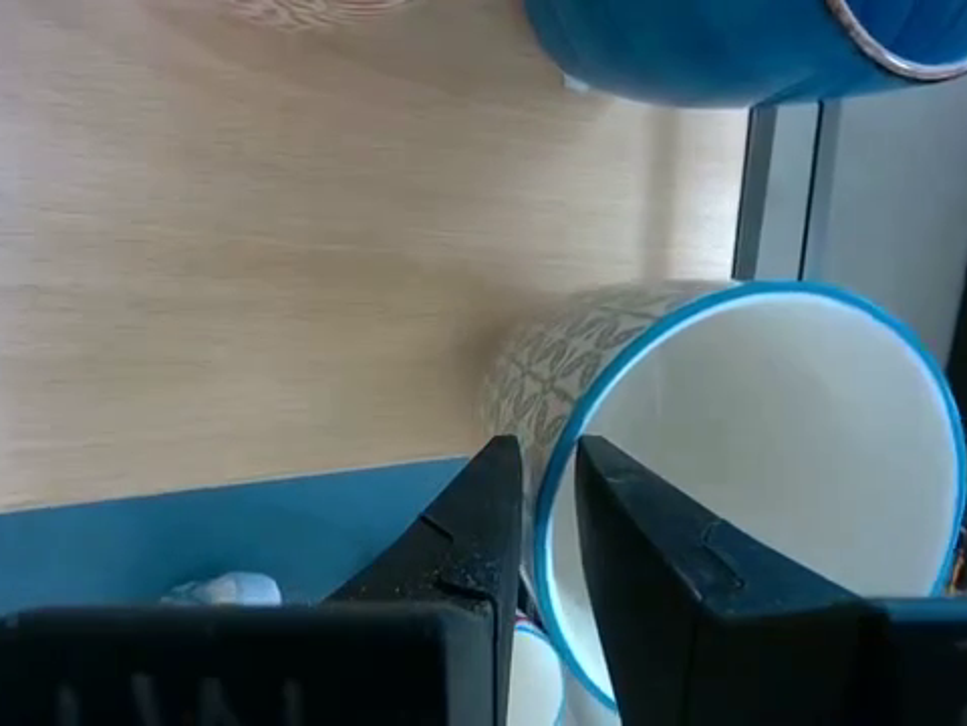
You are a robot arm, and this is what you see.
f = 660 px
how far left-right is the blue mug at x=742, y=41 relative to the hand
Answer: Looks like 3.7 centimetres right.
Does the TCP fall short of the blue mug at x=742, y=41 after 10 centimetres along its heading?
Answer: No
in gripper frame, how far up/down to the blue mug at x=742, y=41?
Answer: It's 7.0 centimetres up in the gripper's frame.
